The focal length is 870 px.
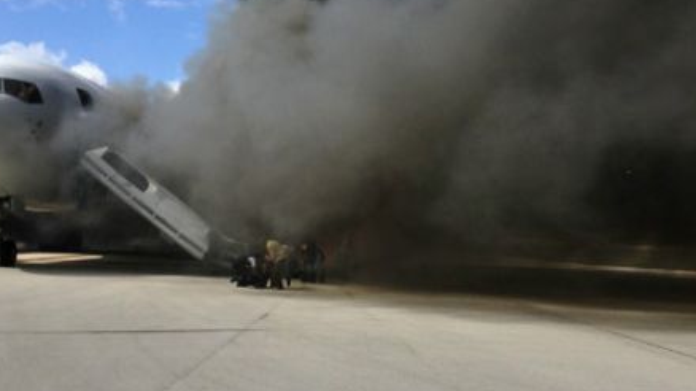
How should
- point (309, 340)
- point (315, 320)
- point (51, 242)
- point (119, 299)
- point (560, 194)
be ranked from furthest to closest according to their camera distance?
point (51, 242), point (560, 194), point (119, 299), point (315, 320), point (309, 340)

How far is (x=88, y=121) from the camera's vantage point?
22139 mm

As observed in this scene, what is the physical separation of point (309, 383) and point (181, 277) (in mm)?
13670

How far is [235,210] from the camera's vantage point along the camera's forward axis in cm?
2042

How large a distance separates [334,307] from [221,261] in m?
5.52

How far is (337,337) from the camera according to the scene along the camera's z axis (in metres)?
10.5

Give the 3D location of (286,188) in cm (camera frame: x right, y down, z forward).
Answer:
(-134, -16, 1906)

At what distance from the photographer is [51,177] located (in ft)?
70.7

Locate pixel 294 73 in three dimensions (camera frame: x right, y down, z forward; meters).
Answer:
(-1.13, -2.59, 18.52)

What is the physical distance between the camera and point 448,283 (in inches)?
849

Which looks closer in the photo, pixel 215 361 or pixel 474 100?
pixel 215 361

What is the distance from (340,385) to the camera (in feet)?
24.8

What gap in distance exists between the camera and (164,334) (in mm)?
10506

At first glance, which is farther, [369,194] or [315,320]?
[369,194]

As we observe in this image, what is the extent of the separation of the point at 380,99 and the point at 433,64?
1.29 metres

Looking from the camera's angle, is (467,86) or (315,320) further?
(467,86)

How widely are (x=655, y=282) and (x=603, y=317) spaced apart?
12187 millimetres

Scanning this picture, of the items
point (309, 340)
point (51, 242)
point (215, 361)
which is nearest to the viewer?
point (215, 361)

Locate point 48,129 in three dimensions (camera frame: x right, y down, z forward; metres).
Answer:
(-7.18, -1.58, 21.11)

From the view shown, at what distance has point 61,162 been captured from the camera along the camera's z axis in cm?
2147

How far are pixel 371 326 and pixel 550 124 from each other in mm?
6528

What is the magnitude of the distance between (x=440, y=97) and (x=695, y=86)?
188 inches

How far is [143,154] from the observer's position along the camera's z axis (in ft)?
71.2
